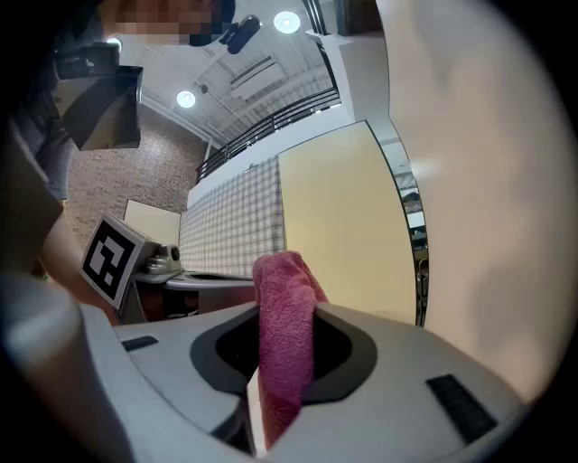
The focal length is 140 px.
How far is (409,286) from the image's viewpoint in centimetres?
50.1

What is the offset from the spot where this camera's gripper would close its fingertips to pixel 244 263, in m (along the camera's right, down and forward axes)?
(-0.347, 0.206, 0.938)

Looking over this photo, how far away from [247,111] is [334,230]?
4.598m

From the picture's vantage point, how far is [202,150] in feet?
11.895

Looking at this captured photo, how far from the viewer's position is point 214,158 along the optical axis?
3139 millimetres

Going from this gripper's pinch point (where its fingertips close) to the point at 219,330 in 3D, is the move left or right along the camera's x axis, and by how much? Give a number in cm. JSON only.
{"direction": "left", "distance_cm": 2.8}

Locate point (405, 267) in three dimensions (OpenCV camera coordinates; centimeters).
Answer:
(56.4, 17.4, 52.7)

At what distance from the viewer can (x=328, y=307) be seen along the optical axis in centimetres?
8.5

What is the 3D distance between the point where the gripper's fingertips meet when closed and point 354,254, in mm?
664

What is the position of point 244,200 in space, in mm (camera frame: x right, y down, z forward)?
(-386, -271, 1140)

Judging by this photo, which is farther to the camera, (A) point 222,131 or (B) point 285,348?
(A) point 222,131

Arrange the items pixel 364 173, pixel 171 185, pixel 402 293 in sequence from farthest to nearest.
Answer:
1. pixel 171 185
2. pixel 364 173
3. pixel 402 293

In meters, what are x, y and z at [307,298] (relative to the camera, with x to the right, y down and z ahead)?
(0.013, 0.047, 0.089)

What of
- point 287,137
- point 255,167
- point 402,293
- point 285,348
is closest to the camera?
point 285,348

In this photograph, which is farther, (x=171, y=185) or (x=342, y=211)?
(x=171, y=185)

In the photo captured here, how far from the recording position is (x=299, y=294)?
0.090 metres

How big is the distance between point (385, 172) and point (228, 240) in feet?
4.224

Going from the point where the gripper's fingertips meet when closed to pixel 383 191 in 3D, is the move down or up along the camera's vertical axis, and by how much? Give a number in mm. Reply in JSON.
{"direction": "up", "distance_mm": 266}

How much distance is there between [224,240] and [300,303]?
128.0 centimetres

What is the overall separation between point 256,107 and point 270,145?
8.476 ft

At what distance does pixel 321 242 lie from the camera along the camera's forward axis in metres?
0.765

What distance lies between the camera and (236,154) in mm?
2694

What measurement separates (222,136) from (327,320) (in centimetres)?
546.4

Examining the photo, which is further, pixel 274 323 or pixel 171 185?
pixel 171 185

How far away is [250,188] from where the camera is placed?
3.679 ft

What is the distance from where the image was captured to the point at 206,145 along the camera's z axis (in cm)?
374.9

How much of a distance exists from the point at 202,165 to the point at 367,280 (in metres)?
4.575
